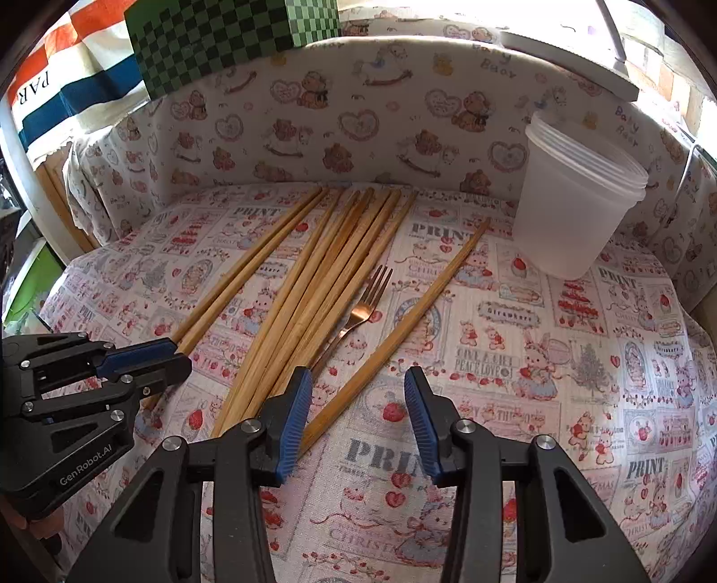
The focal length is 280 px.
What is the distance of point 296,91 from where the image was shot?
182mm

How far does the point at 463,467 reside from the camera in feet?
0.212

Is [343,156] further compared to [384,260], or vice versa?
[343,156]

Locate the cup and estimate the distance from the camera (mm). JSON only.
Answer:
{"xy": [578, 202], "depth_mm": 119}

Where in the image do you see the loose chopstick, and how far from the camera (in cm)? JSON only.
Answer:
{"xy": [403, 332], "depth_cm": 15.1}

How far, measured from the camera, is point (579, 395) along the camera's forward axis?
0.118 meters

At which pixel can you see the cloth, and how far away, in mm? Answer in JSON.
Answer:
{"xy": [560, 372], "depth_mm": 129}

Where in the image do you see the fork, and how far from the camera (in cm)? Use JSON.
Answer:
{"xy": [359, 314], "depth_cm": 16.4}

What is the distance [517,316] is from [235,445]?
16.7cm

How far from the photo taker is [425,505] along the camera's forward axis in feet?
0.327

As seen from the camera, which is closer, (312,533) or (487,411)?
(312,533)

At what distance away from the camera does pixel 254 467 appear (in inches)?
2.51

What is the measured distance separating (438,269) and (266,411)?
14.4cm

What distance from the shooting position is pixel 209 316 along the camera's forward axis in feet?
0.561

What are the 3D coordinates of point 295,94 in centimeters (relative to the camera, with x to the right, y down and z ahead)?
(-5.5, -18.1, 18.5)

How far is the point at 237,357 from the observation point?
0.154m

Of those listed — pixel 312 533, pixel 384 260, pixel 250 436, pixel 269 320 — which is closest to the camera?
pixel 250 436

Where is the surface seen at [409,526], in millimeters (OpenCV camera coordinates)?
(24, 103, 94)

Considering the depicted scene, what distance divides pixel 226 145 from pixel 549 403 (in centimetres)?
35.3

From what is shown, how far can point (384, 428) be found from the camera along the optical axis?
12.5 centimetres

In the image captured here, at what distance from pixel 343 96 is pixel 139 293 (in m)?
0.251
